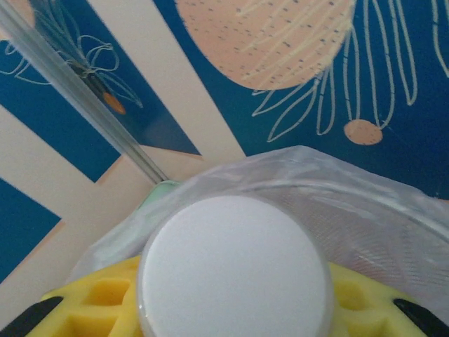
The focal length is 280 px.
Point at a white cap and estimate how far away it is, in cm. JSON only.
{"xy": [231, 267], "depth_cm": 5.8}
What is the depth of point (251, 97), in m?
0.324
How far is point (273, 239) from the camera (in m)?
0.062
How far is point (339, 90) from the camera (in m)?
0.248
